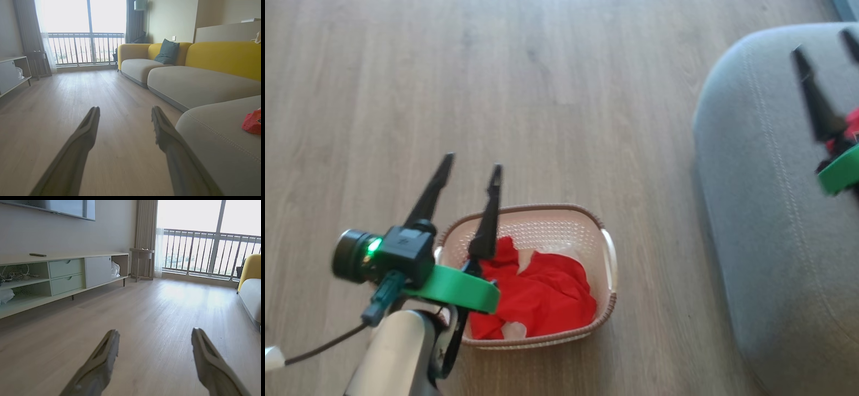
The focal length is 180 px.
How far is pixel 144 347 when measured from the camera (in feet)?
4.07

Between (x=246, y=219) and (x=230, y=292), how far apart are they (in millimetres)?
1320

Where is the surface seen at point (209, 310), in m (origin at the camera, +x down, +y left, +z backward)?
(0.142, -0.880, -1.934)

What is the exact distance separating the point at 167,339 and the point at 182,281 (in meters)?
2.25

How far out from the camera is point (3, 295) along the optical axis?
4.460 ft

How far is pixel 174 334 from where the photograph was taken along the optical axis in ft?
4.62

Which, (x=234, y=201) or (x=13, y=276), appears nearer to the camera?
(x=13, y=276)

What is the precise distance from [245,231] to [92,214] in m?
2.54

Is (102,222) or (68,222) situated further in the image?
(102,222)

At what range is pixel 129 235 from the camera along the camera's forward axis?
3.36 meters

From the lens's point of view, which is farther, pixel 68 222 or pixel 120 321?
pixel 68 222

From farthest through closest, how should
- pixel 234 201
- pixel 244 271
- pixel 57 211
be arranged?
pixel 234 201 → pixel 244 271 → pixel 57 211

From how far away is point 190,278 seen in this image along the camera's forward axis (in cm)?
340.2

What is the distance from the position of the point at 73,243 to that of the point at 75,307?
0.76 meters

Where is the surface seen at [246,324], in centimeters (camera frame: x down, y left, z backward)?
(25.6, -110.7, -159.4)

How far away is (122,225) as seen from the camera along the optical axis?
3.07m

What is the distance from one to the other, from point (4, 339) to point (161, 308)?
4.430ft

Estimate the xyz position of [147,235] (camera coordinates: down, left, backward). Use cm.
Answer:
(-115.8, -33.4, -341.2)

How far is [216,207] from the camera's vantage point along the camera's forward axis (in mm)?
3078

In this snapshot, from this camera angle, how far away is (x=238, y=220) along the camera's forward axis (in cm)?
296.5

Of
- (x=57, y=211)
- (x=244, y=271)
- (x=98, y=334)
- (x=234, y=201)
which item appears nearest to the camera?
(x=98, y=334)

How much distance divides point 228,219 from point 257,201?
49.6 cm

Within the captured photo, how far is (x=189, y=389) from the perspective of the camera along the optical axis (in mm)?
875
